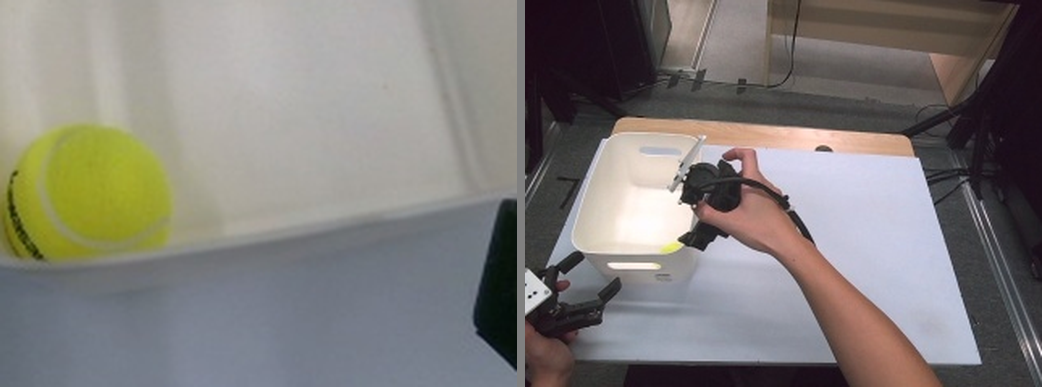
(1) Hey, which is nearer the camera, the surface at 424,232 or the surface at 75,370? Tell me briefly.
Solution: Should be the surface at 75,370.
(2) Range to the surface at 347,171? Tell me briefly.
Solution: Roughly 0.285 metres.
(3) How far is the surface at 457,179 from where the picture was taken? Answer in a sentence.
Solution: Its depth is about 0.298 metres.
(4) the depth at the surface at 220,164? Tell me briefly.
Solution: 0.272 metres, roughly.
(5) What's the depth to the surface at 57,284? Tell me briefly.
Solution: 0.242 metres or so.
